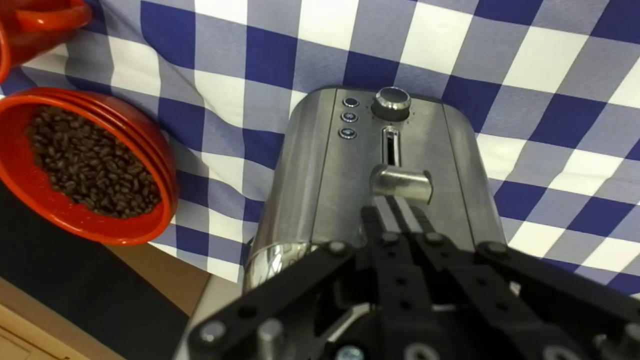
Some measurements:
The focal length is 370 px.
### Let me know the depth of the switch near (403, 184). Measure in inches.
~7.1 in.

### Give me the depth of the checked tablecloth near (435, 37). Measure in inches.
~10.7 in.

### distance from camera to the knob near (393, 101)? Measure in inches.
~9.9 in.

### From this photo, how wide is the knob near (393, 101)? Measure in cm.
~2.5 cm.

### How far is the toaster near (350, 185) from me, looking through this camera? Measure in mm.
~209 mm.

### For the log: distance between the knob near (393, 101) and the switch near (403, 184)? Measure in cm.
~9.1 cm.

